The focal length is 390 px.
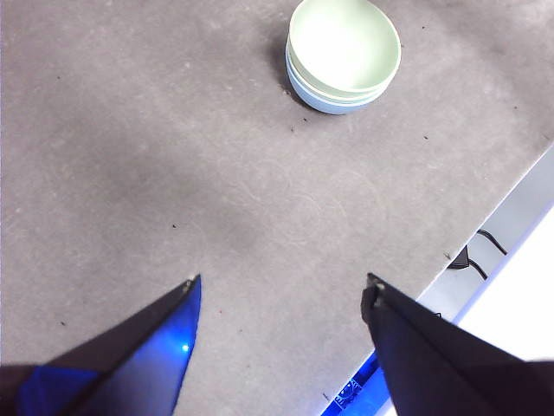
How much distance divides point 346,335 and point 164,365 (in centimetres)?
36.6

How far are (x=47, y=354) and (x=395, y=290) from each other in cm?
40.4

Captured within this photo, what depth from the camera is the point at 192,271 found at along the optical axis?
0.44 meters

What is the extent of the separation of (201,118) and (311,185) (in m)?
0.16

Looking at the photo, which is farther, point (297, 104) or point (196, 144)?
point (297, 104)

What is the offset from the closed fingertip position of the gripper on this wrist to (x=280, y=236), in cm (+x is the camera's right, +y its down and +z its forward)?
(-0.3, 0.6, 33.2)

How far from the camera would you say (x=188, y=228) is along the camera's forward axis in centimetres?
45.2

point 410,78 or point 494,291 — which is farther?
point 410,78

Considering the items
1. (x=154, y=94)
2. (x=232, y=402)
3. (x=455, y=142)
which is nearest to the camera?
(x=232, y=402)

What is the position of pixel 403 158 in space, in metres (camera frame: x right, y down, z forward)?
(0.160, -0.067, 0.522)

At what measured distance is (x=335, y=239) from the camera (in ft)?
1.55

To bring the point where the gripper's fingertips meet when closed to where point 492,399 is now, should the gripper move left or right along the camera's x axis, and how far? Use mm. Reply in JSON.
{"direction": "right", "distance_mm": 36}

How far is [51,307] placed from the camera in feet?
1.33

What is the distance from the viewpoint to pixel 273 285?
17.52 inches

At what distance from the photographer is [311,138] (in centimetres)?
51.1

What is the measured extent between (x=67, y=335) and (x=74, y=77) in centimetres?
31.1

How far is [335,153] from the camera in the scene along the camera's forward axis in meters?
0.51

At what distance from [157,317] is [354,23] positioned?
52.3 centimetres

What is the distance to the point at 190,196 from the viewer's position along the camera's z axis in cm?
46.5

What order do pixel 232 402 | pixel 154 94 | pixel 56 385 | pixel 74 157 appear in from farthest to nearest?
pixel 154 94 → pixel 74 157 → pixel 232 402 → pixel 56 385

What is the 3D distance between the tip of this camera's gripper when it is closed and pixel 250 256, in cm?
32.3

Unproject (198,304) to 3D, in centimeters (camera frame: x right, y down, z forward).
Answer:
(-2.8, 3.2, 13.1)

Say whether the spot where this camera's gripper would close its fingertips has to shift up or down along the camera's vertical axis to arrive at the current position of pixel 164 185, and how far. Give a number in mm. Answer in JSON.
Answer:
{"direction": "up", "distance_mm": 54}

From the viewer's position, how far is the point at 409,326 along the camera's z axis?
0.315ft

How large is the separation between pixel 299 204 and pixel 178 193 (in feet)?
0.47

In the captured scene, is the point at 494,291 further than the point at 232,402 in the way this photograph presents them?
Yes

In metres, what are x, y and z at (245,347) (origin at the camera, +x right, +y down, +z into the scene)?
(-0.041, 0.148, 0.420)
